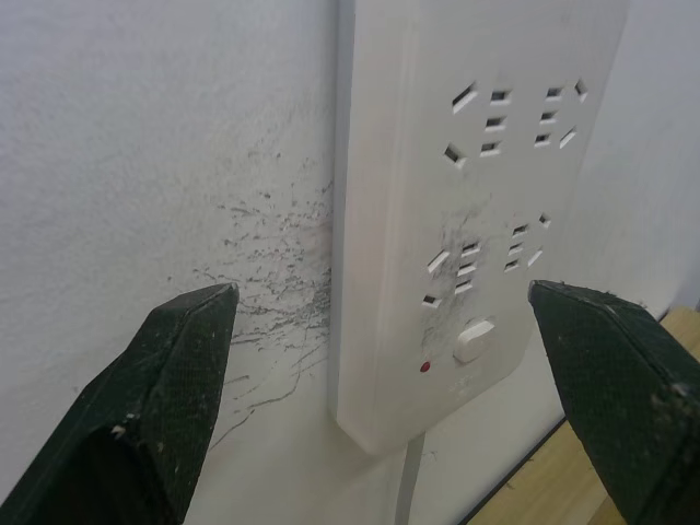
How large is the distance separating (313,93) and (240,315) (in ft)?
0.20

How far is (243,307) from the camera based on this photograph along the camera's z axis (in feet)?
0.38

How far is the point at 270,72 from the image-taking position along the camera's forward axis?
96mm

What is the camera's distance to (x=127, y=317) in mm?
99

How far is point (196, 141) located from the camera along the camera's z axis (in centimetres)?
9.3

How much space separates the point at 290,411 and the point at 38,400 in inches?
2.79

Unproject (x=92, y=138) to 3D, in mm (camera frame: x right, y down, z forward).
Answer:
(-50, -24, 82)

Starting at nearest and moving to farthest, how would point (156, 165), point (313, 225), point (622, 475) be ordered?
1. point (622, 475)
2. point (156, 165)
3. point (313, 225)

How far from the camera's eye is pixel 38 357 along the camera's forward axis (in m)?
0.09

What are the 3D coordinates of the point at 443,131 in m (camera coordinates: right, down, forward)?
(0.021, -0.030, 0.099)

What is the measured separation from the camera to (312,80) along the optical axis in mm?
103

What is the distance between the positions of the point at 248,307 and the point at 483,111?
0.258ft

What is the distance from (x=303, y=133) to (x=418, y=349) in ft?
0.23

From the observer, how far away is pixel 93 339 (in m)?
0.10

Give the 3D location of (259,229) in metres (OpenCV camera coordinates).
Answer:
(-0.023, -0.009, 0.111)

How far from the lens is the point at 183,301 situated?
85 mm

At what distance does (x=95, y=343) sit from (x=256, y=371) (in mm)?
44

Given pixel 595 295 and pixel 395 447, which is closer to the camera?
pixel 595 295

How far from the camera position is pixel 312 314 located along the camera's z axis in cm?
13.3

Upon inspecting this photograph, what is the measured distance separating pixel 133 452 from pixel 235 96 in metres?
0.07

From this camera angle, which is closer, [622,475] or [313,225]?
[622,475]

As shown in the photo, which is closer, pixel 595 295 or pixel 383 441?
pixel 595 295

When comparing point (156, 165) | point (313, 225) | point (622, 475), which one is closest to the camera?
point (622, 475)
